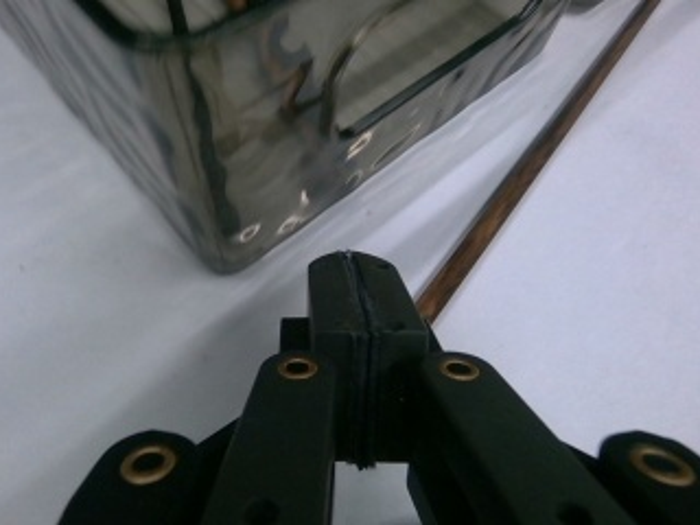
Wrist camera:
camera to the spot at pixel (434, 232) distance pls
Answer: Approximately 143 millimeters.
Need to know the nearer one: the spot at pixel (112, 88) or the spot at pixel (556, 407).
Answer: The spot at pixel (112, 88).
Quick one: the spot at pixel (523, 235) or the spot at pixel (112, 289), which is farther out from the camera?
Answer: The spot at pixel (523, 235).
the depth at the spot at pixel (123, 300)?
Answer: Approximately 123 millimeters.
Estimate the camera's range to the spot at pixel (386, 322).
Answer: Approximately 79 millimeters.
